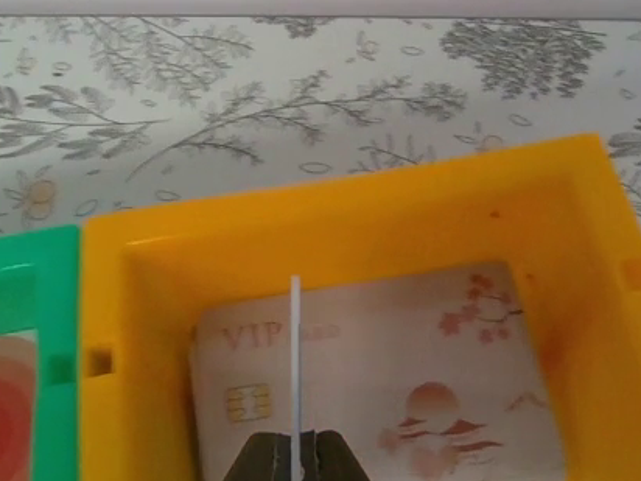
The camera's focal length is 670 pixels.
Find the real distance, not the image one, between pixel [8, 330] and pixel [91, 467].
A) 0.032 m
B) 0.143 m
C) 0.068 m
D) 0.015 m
C
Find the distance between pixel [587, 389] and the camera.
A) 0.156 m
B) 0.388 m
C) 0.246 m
A
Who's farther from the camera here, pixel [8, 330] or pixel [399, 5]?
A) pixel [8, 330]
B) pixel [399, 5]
B
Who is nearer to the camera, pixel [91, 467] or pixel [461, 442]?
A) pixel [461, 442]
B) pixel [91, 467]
B
